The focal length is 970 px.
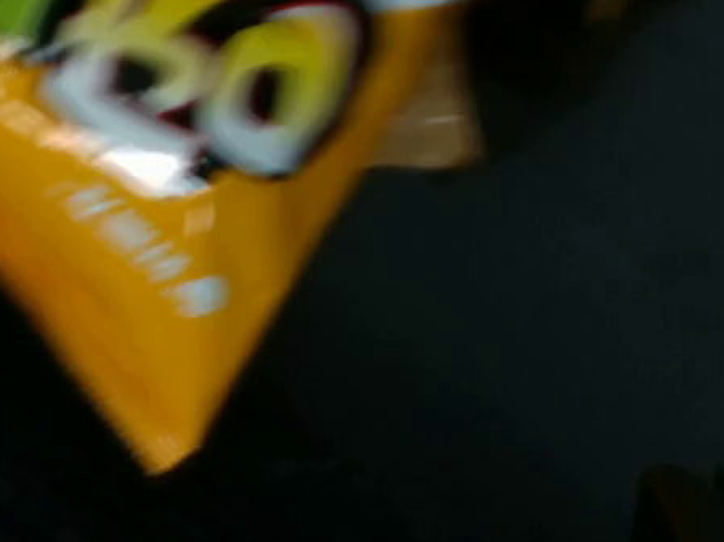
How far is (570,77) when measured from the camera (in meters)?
0.342

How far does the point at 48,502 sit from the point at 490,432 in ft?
0.429

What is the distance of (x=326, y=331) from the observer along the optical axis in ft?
0.961

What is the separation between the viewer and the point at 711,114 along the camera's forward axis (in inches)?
14.01

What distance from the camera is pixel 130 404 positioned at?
0.797 ft

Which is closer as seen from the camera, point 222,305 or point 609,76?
point 222,305

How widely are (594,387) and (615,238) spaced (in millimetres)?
52

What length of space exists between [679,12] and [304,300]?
0.598 feet

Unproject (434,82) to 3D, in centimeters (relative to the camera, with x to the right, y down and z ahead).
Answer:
(2.2, -5.9, 30.6)

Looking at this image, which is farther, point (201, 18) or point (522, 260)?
point (522, 260)

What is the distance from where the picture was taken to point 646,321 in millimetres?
326

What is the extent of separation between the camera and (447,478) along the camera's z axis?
0.960 feet

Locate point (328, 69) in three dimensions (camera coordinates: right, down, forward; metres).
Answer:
(-0.008, -0.047, 0.227)

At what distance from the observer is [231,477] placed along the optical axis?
275mm

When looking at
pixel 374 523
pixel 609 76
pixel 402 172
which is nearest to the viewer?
pixel 374 523

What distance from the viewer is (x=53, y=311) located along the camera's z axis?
0.237m

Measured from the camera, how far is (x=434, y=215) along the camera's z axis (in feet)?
1.028

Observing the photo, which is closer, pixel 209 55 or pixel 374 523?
pixel 209 55

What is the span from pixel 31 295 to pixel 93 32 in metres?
0.066

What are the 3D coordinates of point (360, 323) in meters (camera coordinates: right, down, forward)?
(0.000, 0.016, 0.297)

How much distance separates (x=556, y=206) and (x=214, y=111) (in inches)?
5.70

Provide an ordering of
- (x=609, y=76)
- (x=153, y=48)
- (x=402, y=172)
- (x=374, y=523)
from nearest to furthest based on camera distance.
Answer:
(x=153, y=48), (x=374, y=523), (x=402, y=172), (x=609, y=76)

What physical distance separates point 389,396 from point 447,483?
0.101ft
